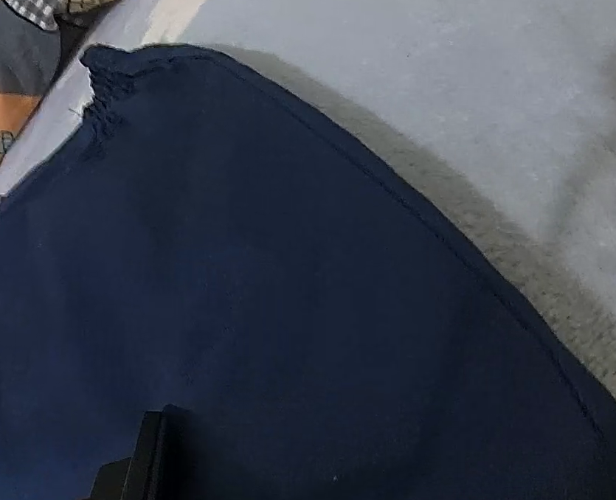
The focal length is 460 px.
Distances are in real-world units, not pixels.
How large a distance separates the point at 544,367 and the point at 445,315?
21mm

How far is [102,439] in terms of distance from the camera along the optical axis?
0.386ft

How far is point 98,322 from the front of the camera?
0.467 ft

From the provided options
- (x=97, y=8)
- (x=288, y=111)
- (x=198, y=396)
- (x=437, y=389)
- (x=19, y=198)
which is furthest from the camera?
(x=97, y=8)

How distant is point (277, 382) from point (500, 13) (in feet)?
0.38

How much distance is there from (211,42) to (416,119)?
0.475 ft

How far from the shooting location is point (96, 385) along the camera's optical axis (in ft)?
0.42

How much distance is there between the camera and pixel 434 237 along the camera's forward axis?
0.284ft

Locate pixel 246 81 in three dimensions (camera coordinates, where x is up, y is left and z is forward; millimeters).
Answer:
(55, 18, 141)

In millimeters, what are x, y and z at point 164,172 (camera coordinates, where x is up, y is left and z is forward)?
(28, 50, 156)

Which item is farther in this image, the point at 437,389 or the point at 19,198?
the point at 19,198

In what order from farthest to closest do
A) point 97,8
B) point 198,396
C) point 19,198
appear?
point 97,8 > point 19,198 > point 198,396

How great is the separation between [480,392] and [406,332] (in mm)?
19

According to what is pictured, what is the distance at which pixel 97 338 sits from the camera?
5.46 inches

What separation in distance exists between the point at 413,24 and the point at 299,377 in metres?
0.11

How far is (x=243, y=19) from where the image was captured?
201 millimetres

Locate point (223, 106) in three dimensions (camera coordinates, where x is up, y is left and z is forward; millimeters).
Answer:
(48, 26, 145)

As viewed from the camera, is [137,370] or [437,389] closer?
[437,389]

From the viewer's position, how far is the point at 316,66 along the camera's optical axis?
14.9 centimetres

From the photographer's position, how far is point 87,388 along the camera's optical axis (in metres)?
0.13

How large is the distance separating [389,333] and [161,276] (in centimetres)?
7.6

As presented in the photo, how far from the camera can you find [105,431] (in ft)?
0.39

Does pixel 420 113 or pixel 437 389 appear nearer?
pixel 437 389
